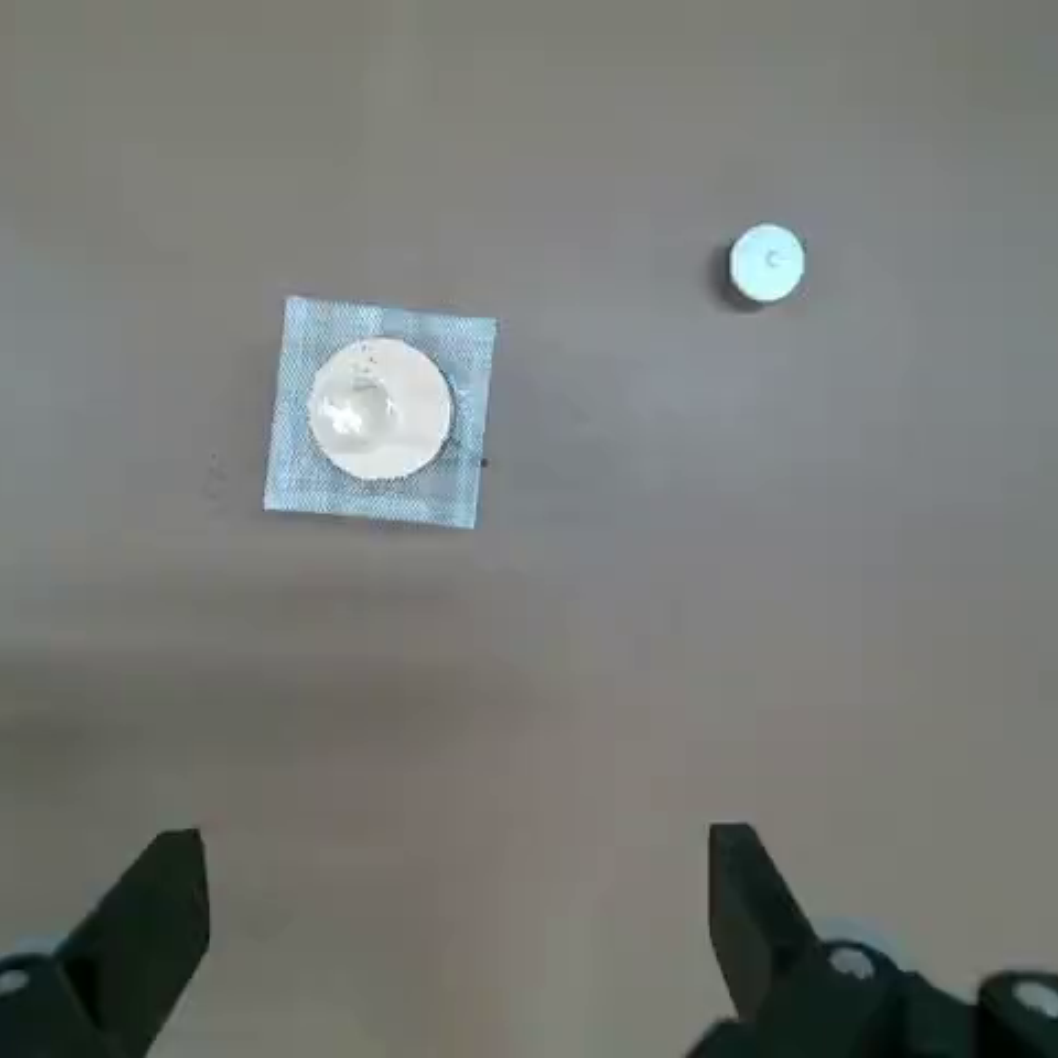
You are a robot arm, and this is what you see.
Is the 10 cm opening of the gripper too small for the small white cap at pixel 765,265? no
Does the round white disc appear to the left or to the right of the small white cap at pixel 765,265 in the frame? left
